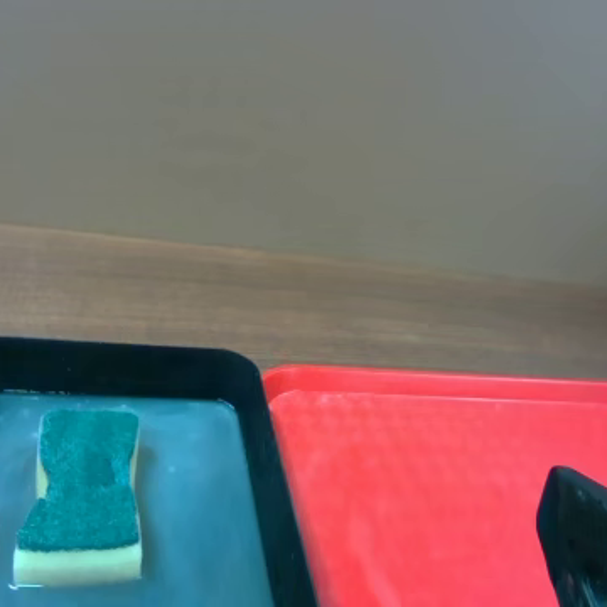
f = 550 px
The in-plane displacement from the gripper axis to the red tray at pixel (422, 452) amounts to 107 mm to the right and 186 mm down.
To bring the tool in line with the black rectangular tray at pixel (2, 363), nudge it left.
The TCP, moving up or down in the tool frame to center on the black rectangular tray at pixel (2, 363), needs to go 112 mm down.
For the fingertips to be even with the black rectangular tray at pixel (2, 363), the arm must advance 220 mm.
